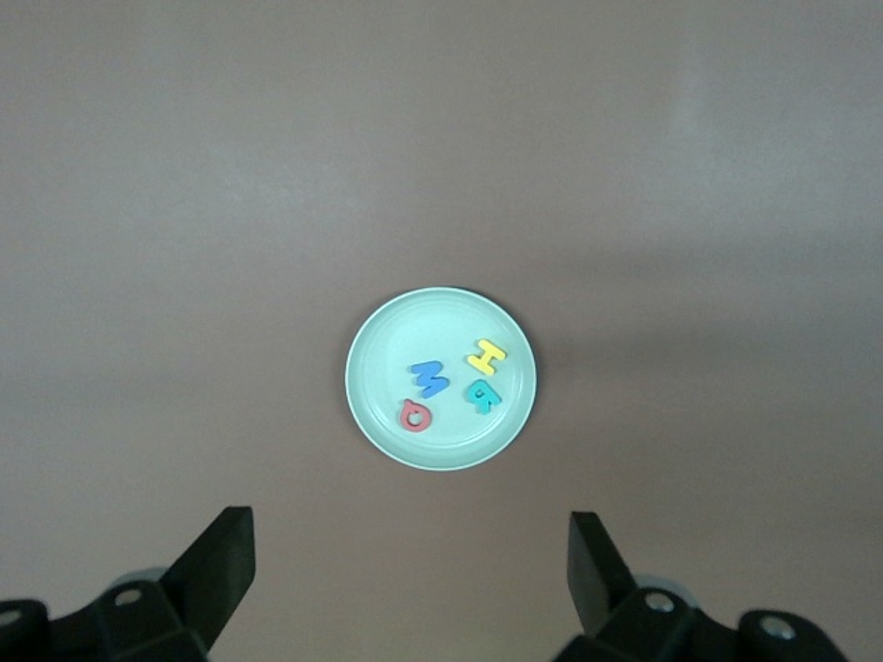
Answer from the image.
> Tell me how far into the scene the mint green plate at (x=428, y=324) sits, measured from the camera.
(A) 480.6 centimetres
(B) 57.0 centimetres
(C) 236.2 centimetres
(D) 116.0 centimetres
(B) 57.0 centimetres
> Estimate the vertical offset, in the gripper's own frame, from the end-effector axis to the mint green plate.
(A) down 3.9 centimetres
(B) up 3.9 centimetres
(B) up 3.9 centimetres
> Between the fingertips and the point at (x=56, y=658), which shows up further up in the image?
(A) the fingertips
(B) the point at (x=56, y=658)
(A) the fingertips
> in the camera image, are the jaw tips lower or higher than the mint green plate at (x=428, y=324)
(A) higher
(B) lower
(B) lower
